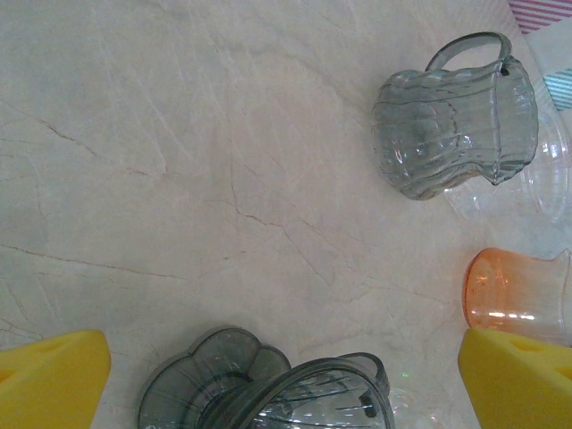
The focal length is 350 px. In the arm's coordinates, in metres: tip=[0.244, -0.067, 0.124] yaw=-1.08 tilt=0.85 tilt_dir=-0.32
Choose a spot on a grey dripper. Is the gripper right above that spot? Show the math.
Grey dripper: pixel (268, 393)
Going straight down, the gripper lands at: (145, 301)
Gap right in the image: about 0.015 m
Gap up in the image: about -0.024 m
Image right, in the arm's axes = (cos(yaw), sin(yaw)) = (cos(-1.08), sin(-1.08)) = (0.471, -0.882)
Image up, in the arm's axes = (-sin(yaw), cos(yaw)) = (0.882, 0.471)
Move = gap right * image right + gap up * image up = 0.015 * (0.471, -0.882) + (-0.024) * (0.882, 0.471) = (-0.014, -0.025) m
New position = tip + move = (0.244, -0.067) + (-0.014, -0.025) = (0.230, -0.092) m
Length of the move = sqrt((-0.014)^2 + (-0.025)^2) = 0.029 m
Lined up (within 0.02 m)? 0.029 >= 0.02, so no
